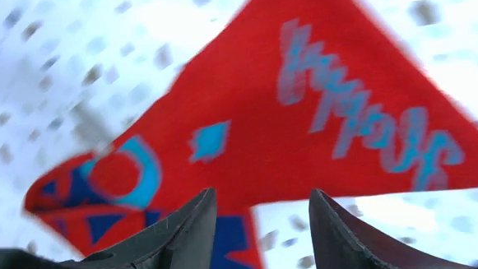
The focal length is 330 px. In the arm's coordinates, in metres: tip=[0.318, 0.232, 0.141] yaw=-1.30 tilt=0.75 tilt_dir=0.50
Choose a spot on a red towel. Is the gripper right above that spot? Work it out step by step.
Red towel: at (301, 101)
Spot straight below the gripper: (293, 158)
Gap right in the image ≈ 0.006 m
Gap up in the image ≈ 0.046 m
Image right, in the arm's axes = (cos(yaw), sin(yaw)) = (cos(-1.30), sin(-1.30)) = (0.267, -0.964)
Image up, in the arm's axes = (-sin(yaw), cos(yaw)) = (0.964, 0.267)
Move = gap right × image right + gap up × image up = 0.006 × (0.267, -0.964) + 0.046 × (0.964, 0.267) = (0.046, 0.006) m
New position = tip + move = (0.318, 0.232) + (0.046, 0.006) = (0.364, 0.238) m
Length of the move = √(0.046² + 0.006²) = 0.046 m
Lined up (within 0.02 m)? 0.046 ≥ 0.02, so no
